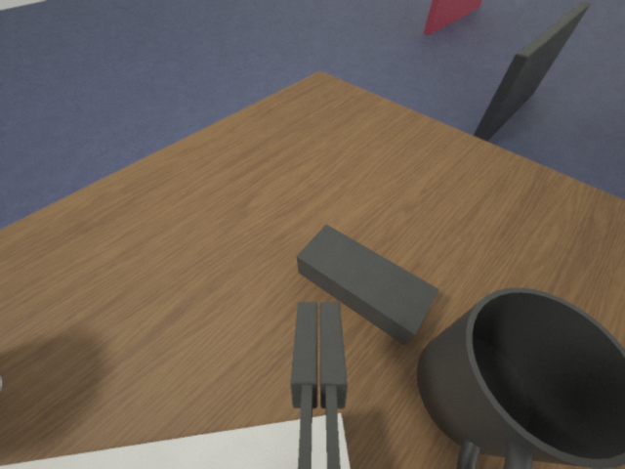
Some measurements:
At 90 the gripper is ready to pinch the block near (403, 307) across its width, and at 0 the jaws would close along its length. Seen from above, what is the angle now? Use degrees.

37 degrees

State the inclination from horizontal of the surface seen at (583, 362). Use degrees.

90 degrees

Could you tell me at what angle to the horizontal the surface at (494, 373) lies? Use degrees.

0 degrees

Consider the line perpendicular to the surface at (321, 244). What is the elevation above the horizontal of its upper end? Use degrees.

90 degrees

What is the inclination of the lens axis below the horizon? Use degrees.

54 degrees

